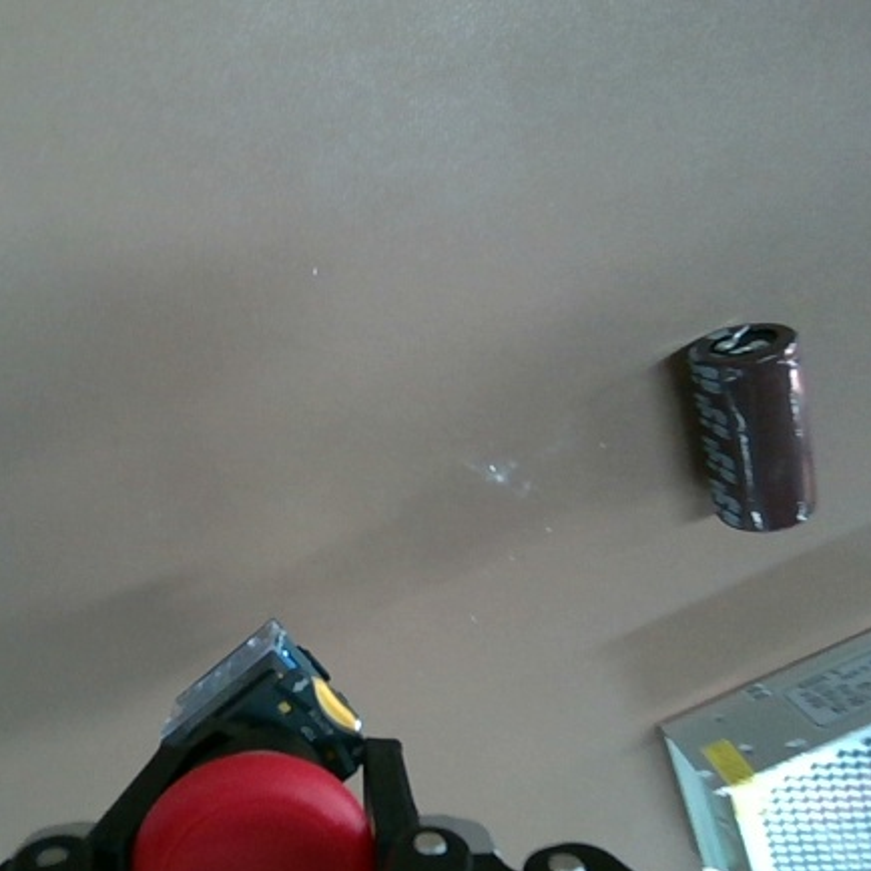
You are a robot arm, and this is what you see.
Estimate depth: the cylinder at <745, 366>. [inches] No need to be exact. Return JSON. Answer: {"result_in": 9}
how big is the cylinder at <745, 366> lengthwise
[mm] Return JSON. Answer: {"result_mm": 68}
